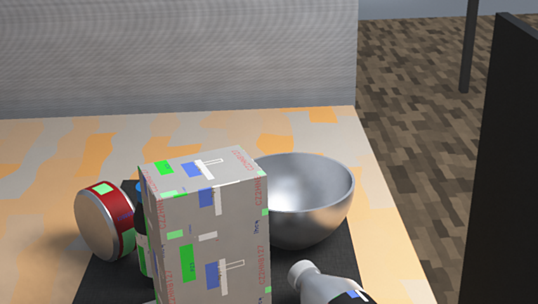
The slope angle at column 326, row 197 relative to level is 56 degrees.
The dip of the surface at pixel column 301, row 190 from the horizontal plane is 57 degrees.
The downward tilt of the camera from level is 26 degrees.
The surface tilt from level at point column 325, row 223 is 76 degrees.
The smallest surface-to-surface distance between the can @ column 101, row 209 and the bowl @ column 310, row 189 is 102 millimetres.
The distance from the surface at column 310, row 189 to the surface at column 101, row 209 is 247 millimetres.
